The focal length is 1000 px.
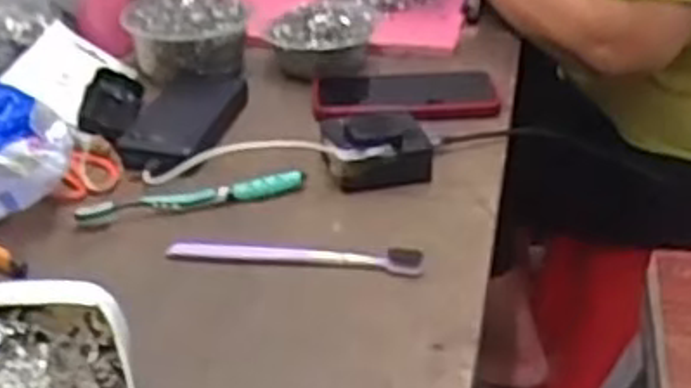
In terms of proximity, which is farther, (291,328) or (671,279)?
(671,279)

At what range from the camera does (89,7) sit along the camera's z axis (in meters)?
1.081

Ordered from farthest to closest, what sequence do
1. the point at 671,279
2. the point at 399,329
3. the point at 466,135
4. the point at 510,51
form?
the point at 510,51 → the point at 466,135 → the point at 671,279 → the point at 399,329

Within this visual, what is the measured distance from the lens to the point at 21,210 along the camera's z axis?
743 mm

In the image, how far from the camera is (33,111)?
74.6cm

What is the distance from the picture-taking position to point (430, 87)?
0.954 metres

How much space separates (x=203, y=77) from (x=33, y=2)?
0.711ft

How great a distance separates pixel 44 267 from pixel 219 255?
128 millimetres

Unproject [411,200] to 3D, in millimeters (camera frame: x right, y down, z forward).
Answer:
(50, 5, 798)

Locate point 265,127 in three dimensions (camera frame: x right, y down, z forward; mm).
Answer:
(-77, -64, 952)

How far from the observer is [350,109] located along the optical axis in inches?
35.27

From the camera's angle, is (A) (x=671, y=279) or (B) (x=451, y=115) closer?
(A) (x=671, y=279)

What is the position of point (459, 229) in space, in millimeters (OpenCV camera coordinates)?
(82, 26, 759)

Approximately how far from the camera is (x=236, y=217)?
2.539 feet

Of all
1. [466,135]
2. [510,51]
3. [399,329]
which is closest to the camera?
[399,329]

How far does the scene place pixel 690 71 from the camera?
1.078 m

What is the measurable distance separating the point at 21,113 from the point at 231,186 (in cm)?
17.4

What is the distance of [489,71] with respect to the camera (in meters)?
0.977

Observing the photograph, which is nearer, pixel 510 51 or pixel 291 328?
pixel 291 328

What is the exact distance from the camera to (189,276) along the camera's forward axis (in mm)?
706

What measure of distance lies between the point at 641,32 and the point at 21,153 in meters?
0.584

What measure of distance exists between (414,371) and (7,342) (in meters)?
0.249

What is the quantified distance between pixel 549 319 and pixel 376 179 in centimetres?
90.1
